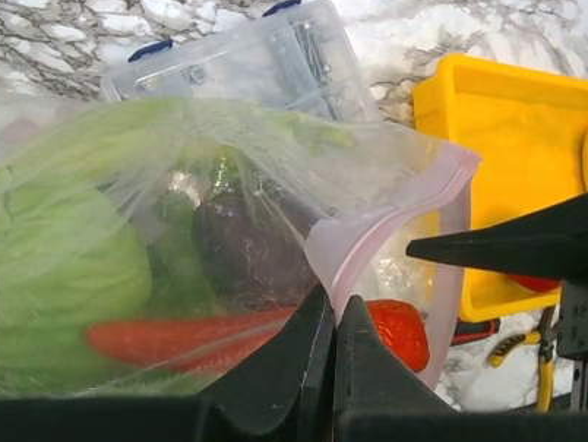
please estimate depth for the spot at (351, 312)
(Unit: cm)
12.3
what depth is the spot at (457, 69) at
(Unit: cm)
52.8
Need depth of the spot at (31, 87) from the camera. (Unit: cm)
39.5
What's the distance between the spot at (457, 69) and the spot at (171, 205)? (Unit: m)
0.364
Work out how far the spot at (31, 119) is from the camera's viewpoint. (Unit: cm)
38.8
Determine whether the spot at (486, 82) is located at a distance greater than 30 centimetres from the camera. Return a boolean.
true
